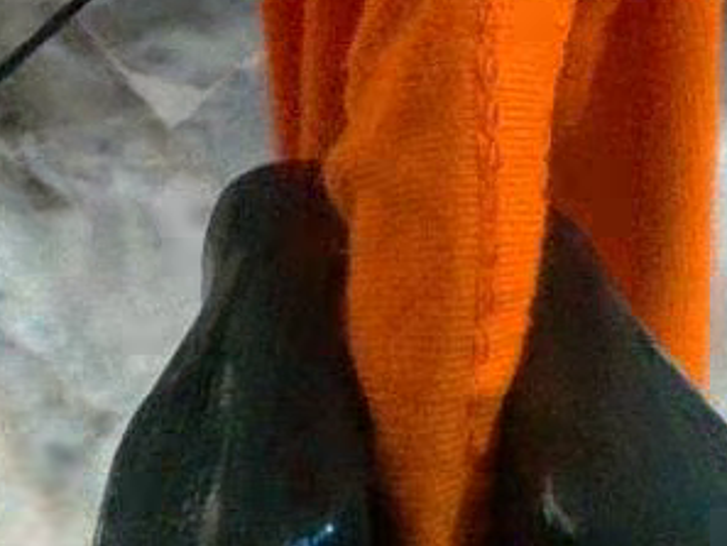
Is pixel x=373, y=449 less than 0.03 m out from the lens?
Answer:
no
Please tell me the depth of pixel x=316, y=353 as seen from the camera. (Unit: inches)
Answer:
2.5 in
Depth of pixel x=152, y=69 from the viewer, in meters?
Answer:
1.155 m
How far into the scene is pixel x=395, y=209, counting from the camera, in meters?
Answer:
0.063 m
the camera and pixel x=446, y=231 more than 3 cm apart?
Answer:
yes
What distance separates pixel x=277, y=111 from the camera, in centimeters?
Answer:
9.8 cm
